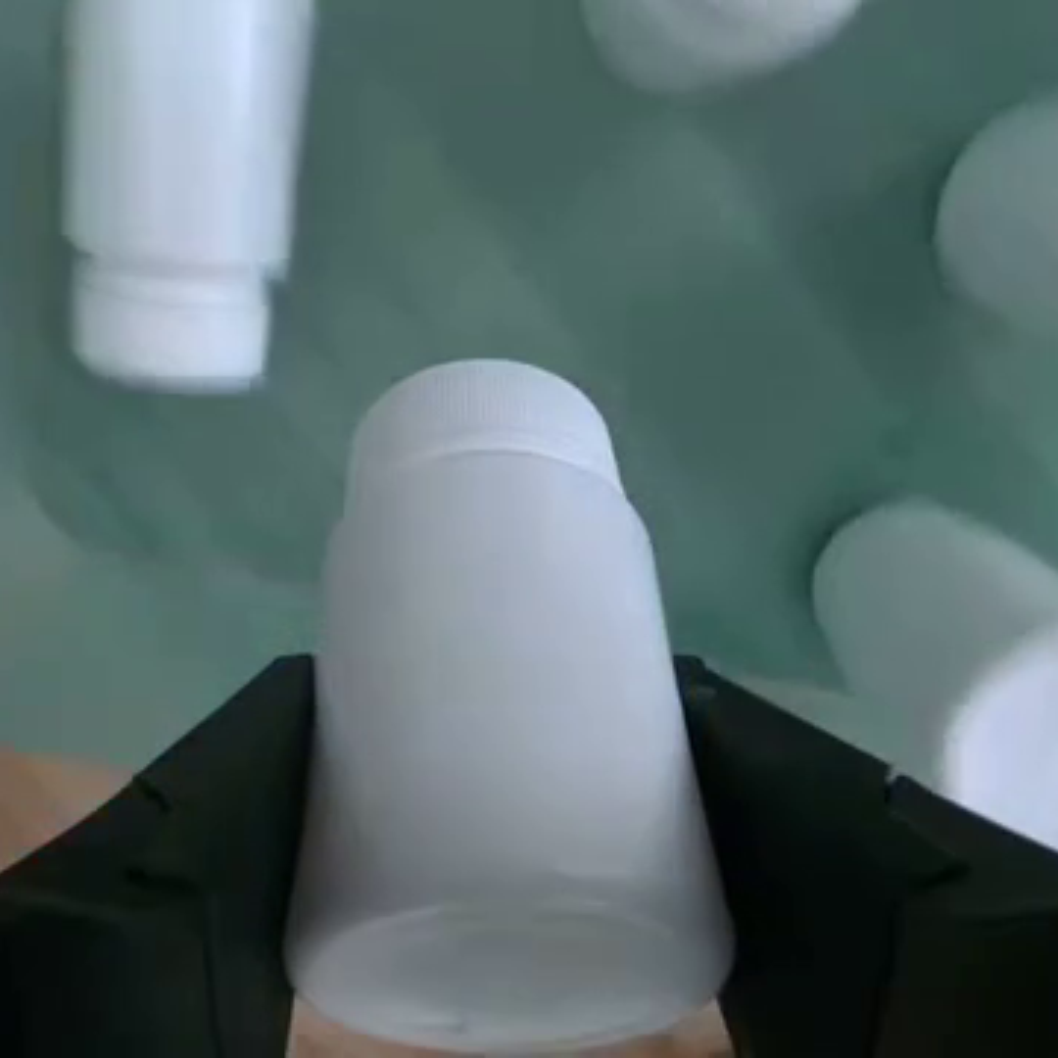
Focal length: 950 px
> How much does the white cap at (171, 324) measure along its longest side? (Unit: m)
Maybe 0.033 m.
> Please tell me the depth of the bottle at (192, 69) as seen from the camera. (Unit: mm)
Depth: 144 mm.
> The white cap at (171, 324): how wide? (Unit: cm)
Maybe 1.9 cm.
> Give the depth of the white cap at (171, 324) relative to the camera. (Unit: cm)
Estimated at 15.8 cm.
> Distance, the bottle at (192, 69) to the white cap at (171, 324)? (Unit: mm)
approx 39 mm
